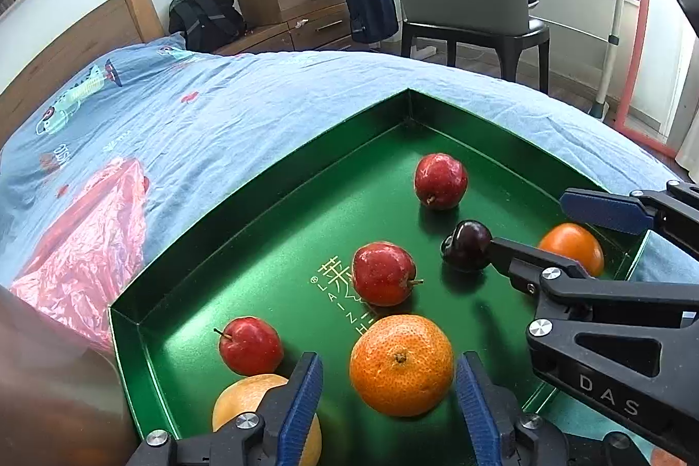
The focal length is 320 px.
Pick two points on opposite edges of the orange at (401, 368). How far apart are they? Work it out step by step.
Actual size ≈ 4.3 cm
Edges: (401, 315), (401, 416)
Size in the image = 416 − 315 = 101 px
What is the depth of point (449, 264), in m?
0.171
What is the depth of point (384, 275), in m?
0.154
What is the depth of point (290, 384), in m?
0.096
